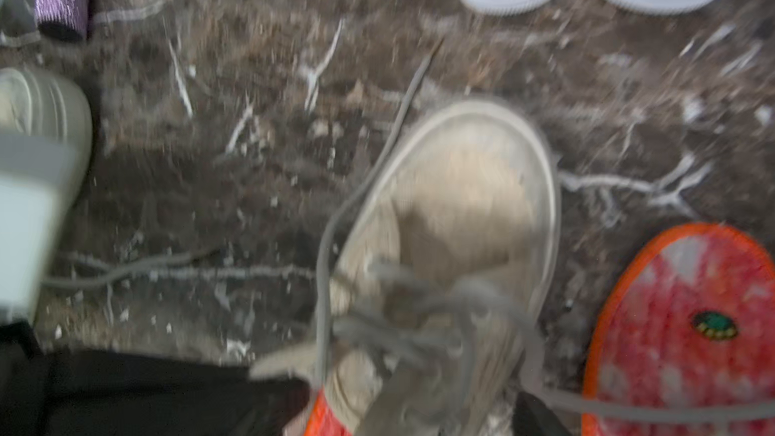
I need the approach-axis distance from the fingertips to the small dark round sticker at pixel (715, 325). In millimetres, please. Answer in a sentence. The gripper's remaining advance to be level with the small dark round sticker at pixel (715, 325) is 56 mm.
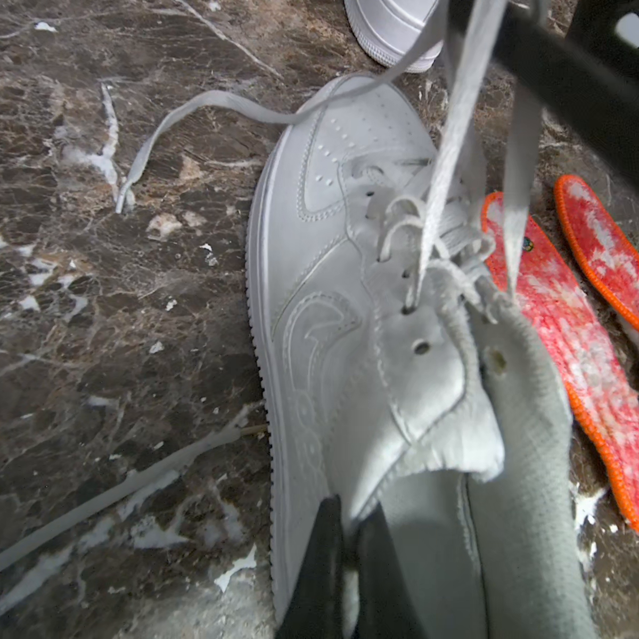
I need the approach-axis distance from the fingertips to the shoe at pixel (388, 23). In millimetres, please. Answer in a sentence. The gripper's remaining advance to be level with the shoe at pixel (388, 23) is 254 mm.
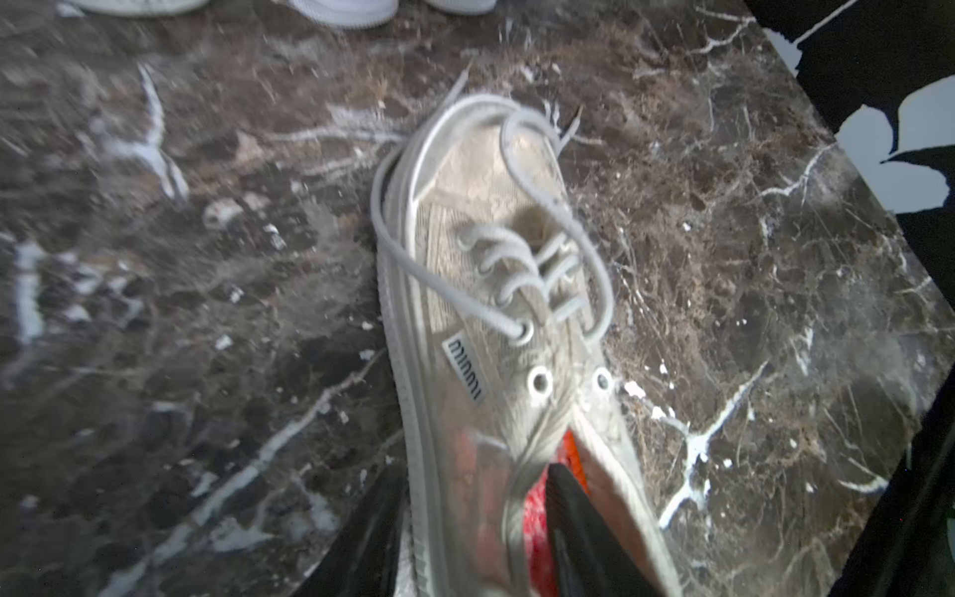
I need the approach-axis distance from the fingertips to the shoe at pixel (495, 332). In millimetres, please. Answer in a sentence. The gripper's remaining advance to be level with the shoe at pixel (495, 332) is 33 mm.
